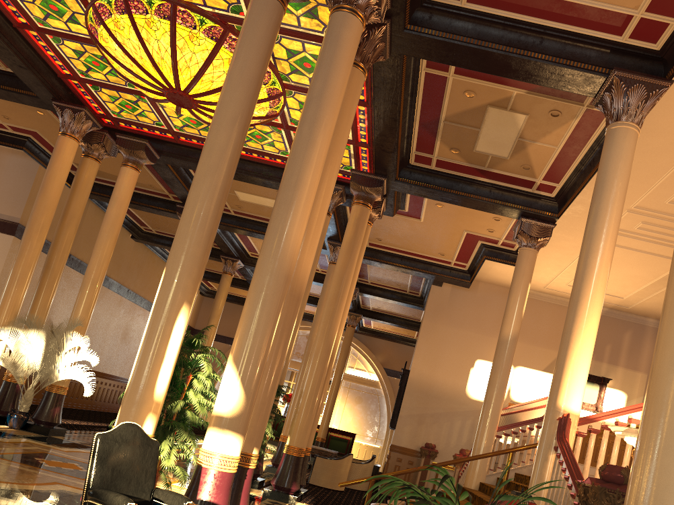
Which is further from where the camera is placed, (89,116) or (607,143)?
(89,116)

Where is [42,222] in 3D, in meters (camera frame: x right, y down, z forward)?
(-5.27, -0.49, 11.21)

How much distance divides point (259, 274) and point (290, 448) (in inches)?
200

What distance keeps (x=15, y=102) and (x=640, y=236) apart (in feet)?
42.0

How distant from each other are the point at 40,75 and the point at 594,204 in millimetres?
9490

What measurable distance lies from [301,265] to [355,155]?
4.92m

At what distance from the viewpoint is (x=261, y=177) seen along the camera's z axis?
1251cm

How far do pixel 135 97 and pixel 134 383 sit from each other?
7.42 meters

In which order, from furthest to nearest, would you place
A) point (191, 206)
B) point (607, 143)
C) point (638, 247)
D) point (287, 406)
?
point (287, 406) > point (638, 247) > point (607, 143) > point (191, 206)

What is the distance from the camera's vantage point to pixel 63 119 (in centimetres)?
1171

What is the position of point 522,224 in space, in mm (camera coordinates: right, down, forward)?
(3359, -507, 10676)

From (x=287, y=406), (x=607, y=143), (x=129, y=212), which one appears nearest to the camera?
(x=607, y=143)

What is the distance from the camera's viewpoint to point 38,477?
22.2ft

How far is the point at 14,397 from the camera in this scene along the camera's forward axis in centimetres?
1109

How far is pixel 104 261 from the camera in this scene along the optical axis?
465 inches

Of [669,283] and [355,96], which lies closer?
[669,283]

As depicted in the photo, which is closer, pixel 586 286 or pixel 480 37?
pixel 586 286

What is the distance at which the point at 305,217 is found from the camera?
575 cm

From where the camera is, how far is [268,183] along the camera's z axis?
12668 millimetres

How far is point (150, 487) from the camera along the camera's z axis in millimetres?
3858

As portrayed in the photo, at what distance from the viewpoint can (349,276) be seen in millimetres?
10473

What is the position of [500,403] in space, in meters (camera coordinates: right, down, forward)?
(2.90, 2.62, 9.84)

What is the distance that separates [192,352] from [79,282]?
537 inches
